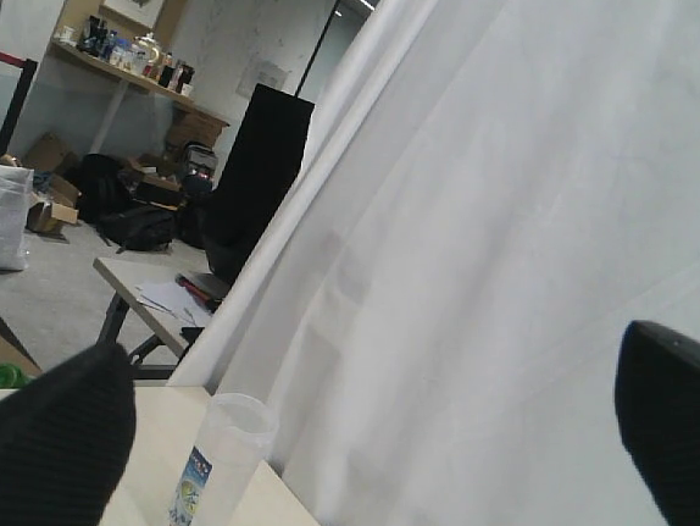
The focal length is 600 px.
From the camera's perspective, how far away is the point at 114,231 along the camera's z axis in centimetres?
455.9

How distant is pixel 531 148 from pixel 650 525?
44.1 centimetres

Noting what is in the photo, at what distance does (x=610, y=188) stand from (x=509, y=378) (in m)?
0.26

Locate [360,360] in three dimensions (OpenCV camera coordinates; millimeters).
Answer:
(15, 137, 851)

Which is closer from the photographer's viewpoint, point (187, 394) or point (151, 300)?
point (187, 394)

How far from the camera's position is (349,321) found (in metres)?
0.86

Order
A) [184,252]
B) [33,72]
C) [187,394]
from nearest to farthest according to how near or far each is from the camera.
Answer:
[187,394] → [33,72] → [184,252]

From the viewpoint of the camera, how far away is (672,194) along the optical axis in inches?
26.43

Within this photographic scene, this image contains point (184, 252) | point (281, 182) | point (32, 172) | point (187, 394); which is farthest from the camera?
point (184, 252)

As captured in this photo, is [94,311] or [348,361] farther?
[94,311]

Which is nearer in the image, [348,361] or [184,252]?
[348,361]

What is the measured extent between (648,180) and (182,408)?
75.9 centimetres

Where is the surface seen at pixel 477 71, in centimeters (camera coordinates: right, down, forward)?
(17.4, -26.1, 81.1)

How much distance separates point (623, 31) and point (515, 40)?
0.13 metres

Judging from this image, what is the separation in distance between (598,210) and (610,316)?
0.406 ft

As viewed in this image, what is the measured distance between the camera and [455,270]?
79.3 cm

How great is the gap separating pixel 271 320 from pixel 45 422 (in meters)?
0.90

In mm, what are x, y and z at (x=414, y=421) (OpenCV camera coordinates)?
(85, 209, 809)

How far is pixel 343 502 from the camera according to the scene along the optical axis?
2.842 ft

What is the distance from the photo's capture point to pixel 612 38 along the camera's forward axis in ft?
2.42

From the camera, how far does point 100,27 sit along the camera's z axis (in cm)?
445.3

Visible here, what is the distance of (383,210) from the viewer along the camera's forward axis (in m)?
0.85

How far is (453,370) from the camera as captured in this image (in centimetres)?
78.2
